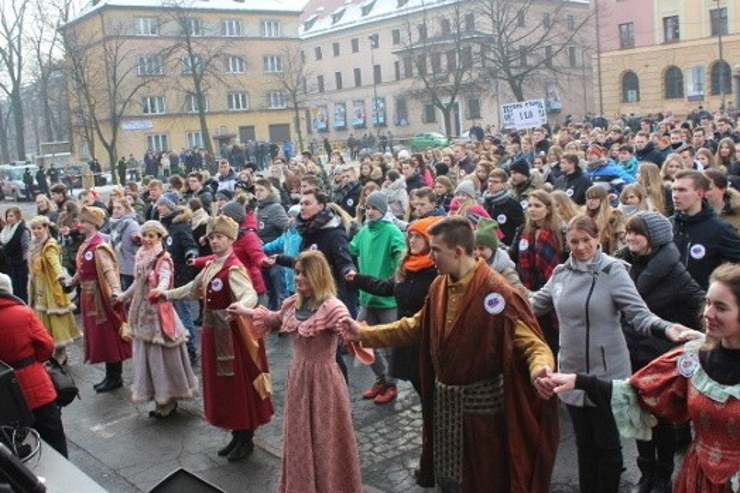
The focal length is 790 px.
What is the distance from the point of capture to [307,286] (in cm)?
531

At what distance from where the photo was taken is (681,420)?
3.59 metres

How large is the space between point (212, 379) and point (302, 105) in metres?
68.5

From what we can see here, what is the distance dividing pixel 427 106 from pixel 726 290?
2592 inches

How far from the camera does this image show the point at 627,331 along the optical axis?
5.46 metres

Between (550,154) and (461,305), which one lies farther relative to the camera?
(550,154)

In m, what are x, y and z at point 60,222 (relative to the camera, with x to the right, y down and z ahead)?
(-5.09, -0.40, 13.01)

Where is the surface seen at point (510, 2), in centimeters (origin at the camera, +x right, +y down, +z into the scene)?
(748, -1300, 4163)

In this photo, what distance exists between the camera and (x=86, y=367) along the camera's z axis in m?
10.4

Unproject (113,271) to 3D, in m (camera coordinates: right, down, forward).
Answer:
(-2.85, 0.28, 8.81)

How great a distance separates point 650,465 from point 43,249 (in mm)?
7691

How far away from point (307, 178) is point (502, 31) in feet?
92.1

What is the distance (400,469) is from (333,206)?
3368mm

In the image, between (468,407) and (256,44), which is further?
(256,44)

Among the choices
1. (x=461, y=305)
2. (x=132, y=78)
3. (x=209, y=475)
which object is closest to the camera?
(x=461, y=305)

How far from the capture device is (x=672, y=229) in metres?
5.96

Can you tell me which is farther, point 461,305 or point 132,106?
point 132,106

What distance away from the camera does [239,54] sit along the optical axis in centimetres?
6501

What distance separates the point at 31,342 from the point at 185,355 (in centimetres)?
217

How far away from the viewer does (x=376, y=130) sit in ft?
235

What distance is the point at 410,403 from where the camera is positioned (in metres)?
7.70

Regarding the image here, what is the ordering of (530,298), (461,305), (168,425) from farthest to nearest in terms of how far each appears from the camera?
1. (168,425)
2. (530,298)
3. (461,305)

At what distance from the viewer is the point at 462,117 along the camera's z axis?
215ft
